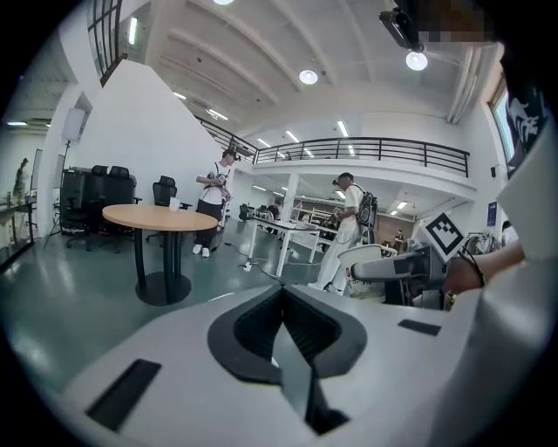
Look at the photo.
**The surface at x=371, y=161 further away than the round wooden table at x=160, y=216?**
Yes

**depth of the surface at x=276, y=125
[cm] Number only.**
511.5

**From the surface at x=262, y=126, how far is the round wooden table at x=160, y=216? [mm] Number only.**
6715

